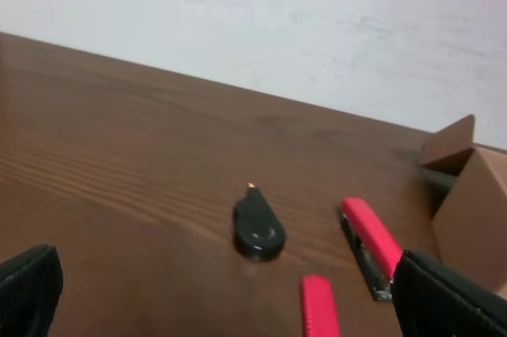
Along the gripper's forward direction, how far do the fingertips have left to the box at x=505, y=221 in centimeters? Leave out the unit. 14.8
Lateral shift needed to align the end effector with the box in centimeters? Leave out the unit. Use signs: + is right. 21.5
